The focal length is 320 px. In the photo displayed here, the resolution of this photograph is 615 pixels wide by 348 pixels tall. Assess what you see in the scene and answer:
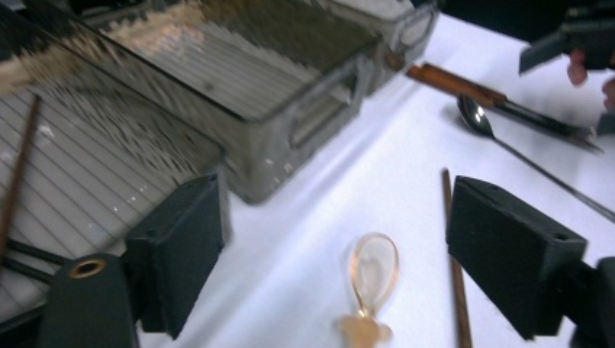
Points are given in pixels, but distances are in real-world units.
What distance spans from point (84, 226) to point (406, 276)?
0.675 feet

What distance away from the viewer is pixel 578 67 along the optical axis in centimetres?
28.0

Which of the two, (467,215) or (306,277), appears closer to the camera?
(467,215)

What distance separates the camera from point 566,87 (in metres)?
0.381

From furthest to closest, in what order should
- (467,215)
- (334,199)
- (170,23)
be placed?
(170,23) → (334,199) → (467,215)

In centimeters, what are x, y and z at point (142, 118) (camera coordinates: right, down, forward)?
(-9.8, -3.3, 18.6)

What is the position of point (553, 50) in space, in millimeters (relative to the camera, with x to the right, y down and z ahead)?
(217, -110, 276)

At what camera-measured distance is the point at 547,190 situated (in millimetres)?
264

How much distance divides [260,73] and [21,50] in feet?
0.639

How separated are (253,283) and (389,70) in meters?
0.251

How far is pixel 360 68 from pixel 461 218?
0.179 metres

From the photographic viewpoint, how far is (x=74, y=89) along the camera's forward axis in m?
0.226

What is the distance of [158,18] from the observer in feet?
1.164

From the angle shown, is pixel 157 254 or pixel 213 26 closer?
pixel 157 254

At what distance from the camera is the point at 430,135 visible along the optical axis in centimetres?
29.5

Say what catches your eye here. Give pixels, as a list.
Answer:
- small clear spoon (373,268)

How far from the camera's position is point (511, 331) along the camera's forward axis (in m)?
0.186

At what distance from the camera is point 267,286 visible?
186 mm
